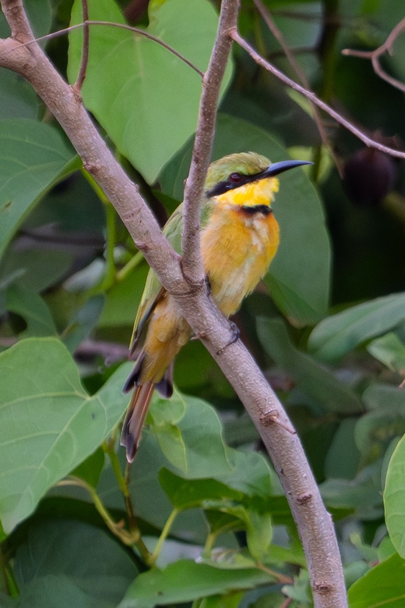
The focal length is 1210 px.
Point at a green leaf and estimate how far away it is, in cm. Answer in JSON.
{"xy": [290, 216], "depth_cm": 62.7}
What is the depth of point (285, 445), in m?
0.443
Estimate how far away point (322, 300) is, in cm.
60.8
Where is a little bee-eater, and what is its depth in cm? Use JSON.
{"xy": [223, 264], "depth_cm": 58.7}
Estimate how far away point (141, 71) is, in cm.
54.6
